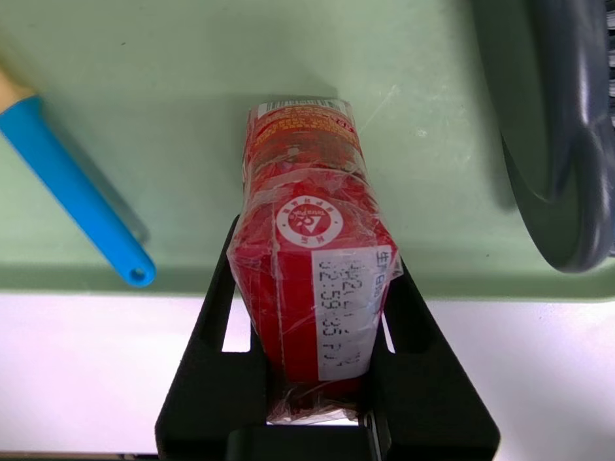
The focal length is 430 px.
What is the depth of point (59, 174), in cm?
15.3
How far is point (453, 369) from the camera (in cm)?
8.6
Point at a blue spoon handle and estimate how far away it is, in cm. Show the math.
Pixel: (72, 189)
Opposite edges: (13, 106), (146, 284)
Size in the image = sqrt((146 - 13)^2 + (284 - 106)^2) = 222 px
Actual size: about 7.9 cm
Distance = focal length * actual size / size in the image = 430 * 7.9 / 222 = 15.3 cm
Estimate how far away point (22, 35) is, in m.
0.141
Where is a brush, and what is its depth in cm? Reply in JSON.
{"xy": [568, 151], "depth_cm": 11.5}
